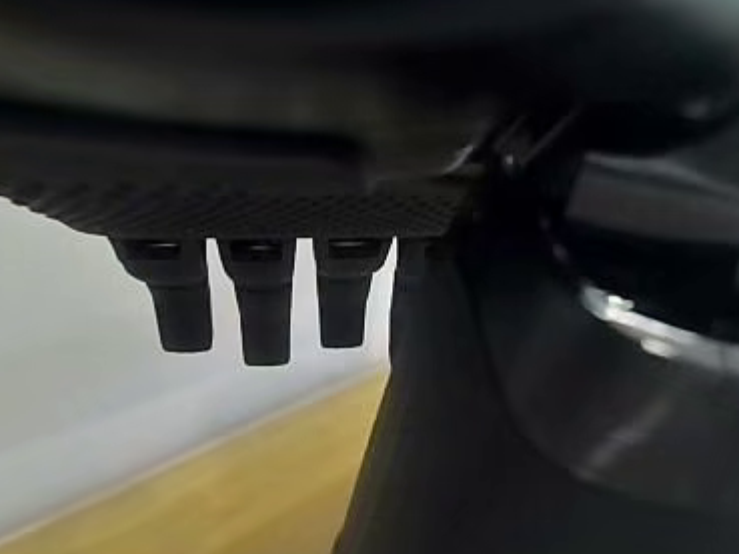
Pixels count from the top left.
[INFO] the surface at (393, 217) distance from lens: 8 cm
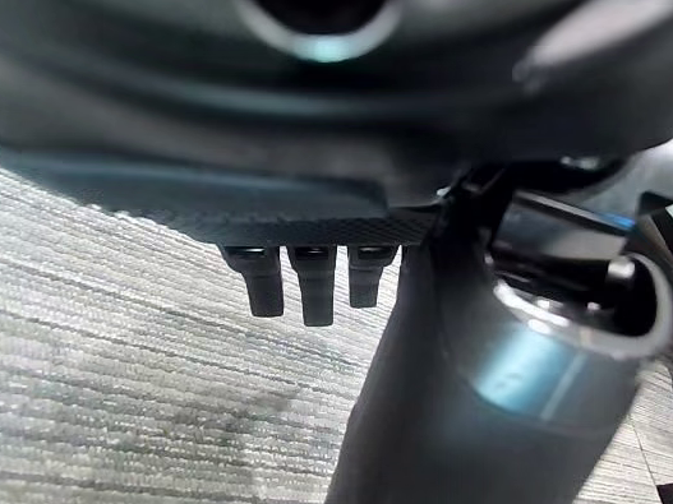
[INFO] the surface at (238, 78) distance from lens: 5 cm
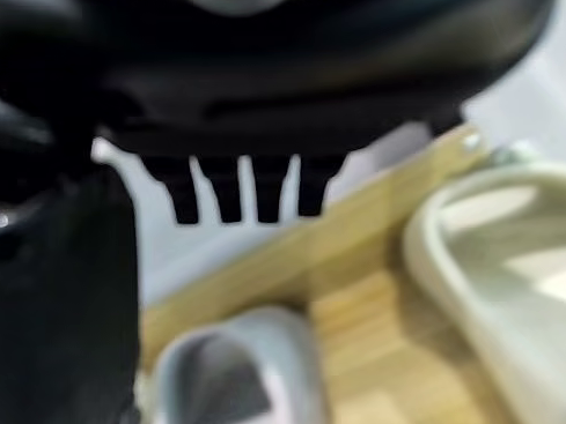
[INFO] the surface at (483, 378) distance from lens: 16 cm
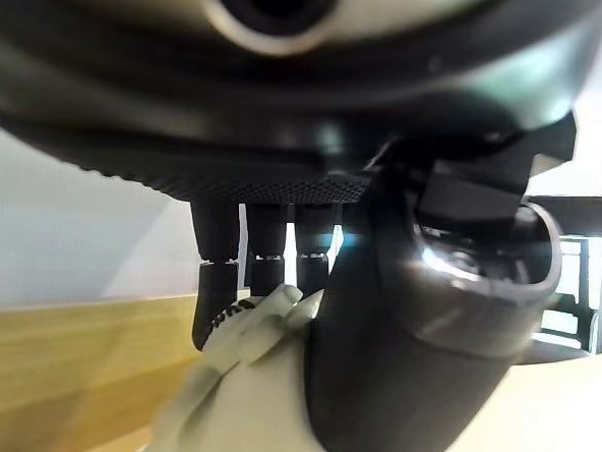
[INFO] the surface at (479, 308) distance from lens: 5 cm
